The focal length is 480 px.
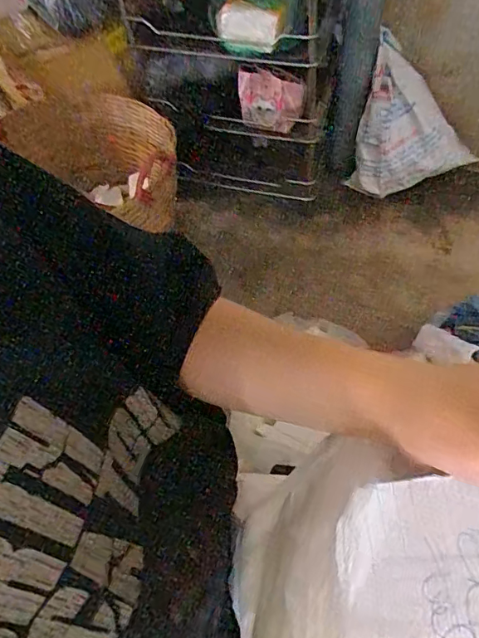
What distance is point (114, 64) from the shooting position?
1.49 meters

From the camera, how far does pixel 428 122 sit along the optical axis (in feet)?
5.36

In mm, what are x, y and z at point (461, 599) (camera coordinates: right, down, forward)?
(93, 116, 202)

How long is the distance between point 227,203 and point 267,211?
0.16 meters

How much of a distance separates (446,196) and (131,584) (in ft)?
6.11

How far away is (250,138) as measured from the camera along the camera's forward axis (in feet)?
5.56

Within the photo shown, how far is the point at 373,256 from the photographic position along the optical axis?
1.94 m

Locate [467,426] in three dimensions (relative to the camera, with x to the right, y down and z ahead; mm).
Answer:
(90, 42, 189)

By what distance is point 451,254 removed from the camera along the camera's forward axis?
6.141 ft

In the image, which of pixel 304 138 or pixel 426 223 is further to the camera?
pixel 426 223

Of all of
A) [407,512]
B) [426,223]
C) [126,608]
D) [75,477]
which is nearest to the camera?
[407,512]

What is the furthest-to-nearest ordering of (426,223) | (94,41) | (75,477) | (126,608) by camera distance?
(426,223) → (94,41) → (126,608) → (75,477)

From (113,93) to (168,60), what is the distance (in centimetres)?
22.4

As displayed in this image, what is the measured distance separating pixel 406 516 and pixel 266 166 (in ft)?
5.51

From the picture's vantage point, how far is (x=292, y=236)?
1.97 meters

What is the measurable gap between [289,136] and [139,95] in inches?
20.09

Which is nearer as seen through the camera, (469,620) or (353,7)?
(469,620)

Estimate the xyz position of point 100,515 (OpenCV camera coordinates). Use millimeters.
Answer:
(-78, 110, 281)

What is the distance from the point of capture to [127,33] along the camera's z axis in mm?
1421

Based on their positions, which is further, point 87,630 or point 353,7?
point 353,7

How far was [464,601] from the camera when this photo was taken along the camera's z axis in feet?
0.66

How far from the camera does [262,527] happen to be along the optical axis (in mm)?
411

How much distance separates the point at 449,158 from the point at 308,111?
0.62m
